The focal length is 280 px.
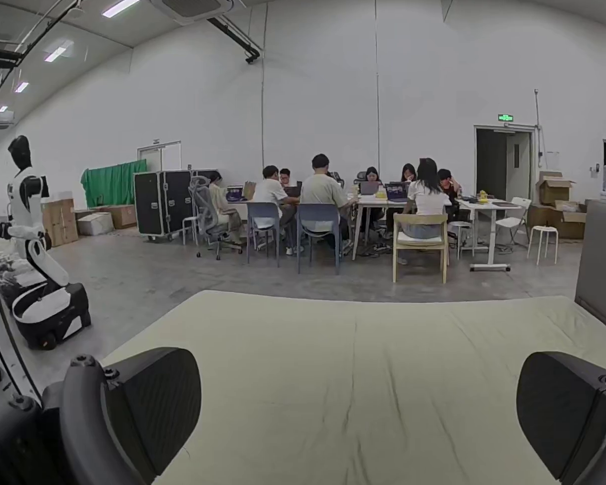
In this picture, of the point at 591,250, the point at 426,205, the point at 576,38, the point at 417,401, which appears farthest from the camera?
the point at 576,38

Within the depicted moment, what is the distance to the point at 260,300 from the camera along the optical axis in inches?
57.90

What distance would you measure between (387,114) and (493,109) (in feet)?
7.819

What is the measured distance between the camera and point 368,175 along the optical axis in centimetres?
460.7

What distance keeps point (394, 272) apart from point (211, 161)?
5.509 metres

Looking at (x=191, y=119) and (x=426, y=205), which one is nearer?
(x=426, y=205)

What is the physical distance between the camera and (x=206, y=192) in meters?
3.802

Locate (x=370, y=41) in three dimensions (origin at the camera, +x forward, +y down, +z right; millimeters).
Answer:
(4987, -4346, 1274)

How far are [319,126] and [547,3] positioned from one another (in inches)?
263.40

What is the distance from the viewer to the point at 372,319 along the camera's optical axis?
117.5 centimetres

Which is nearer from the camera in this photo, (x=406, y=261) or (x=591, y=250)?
(x=591, y=250)

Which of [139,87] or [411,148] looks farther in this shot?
[139,87]

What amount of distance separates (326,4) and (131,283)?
670.0 cm

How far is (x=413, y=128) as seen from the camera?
521.7cm

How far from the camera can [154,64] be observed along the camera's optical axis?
656.0cm

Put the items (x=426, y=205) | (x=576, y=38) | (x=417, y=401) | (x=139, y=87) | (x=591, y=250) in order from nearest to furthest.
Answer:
(x=417, y=401) < (x=591, y=250) < (x=426, y=205) < (x=576, y=38) < (x=139, y=87)

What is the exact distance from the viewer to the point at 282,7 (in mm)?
5284

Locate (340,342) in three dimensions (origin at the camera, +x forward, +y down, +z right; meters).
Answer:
(1.027, 0.380, 0.129)

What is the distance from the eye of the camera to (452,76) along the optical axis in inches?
184.51

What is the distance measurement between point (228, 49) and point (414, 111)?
15.773 ft

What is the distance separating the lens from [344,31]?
5072 mm

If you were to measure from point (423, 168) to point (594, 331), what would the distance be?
231.3cm

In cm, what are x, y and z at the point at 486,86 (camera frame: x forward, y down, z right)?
(450.9, -333.3, 380.5)
